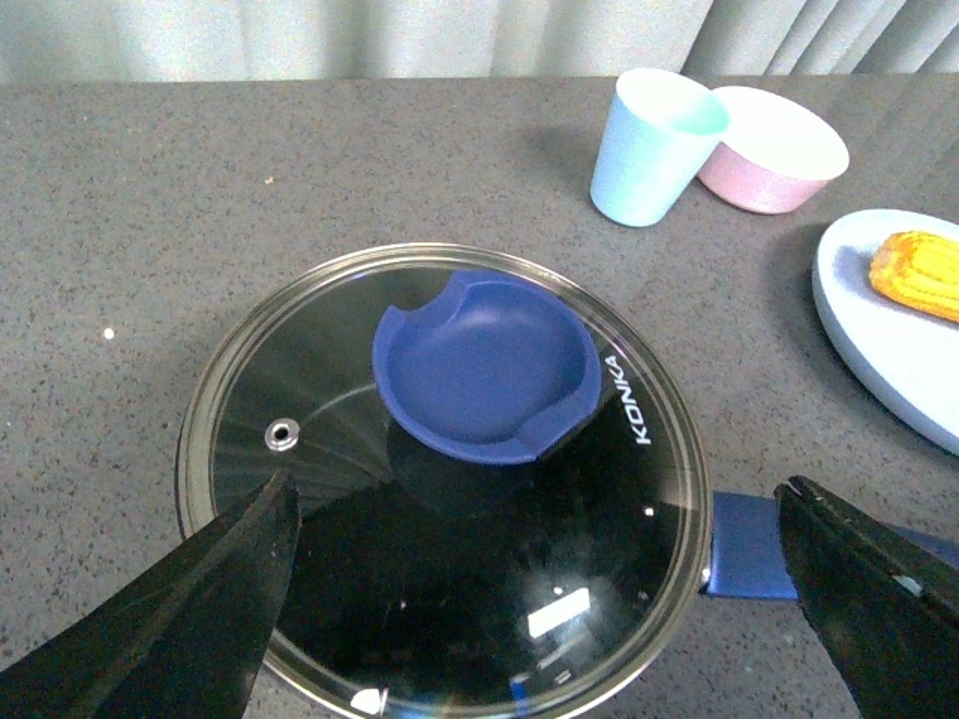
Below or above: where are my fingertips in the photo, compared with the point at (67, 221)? below
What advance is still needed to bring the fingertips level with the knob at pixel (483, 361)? 6.8 cm
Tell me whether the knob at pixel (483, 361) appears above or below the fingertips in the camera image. above
